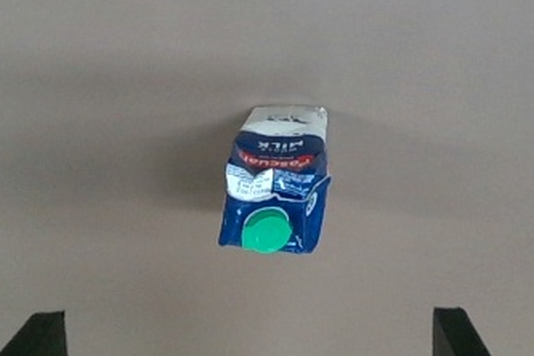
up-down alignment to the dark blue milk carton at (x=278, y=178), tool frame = down: 2.8cm
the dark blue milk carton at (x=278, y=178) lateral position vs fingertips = right: 0.5cm
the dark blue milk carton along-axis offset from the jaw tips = 25.9cm
